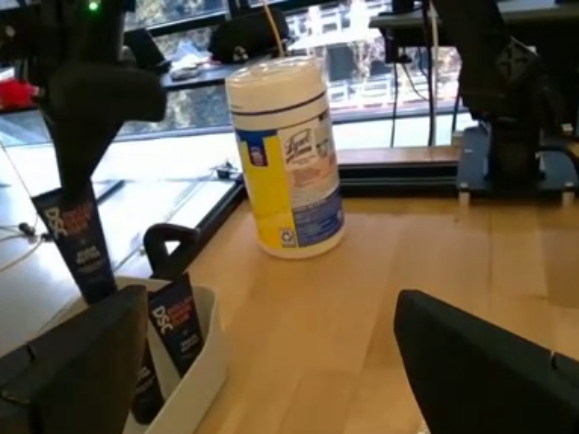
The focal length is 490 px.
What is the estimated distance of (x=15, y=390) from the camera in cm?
5.6

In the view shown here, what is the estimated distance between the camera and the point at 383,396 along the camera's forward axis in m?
0.392

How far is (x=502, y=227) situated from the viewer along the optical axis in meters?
0.578

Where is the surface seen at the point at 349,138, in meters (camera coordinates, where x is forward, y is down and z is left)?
(2.865, -0.447, -0.332)

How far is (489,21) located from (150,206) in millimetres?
2519

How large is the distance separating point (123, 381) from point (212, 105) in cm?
361.6

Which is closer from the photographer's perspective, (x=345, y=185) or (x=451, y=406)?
(x=451, y=406)

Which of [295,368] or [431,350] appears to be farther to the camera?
[295,368]

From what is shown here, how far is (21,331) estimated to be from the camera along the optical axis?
1.897m

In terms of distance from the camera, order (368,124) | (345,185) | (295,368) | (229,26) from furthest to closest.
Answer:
(368,124), (229,26), (345,185), (295,368)

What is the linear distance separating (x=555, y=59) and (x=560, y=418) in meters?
0.943

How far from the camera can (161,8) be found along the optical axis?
3.480 meters

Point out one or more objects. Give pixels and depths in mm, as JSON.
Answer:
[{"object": "dark tube", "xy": [82, 242], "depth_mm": 360}]

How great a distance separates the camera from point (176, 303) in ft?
1.279

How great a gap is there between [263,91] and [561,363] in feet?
1.469

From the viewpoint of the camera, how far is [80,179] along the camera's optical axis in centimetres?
34.2

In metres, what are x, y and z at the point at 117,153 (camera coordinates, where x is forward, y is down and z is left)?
(3.799, -0.511, 1.390)

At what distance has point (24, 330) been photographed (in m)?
1.904
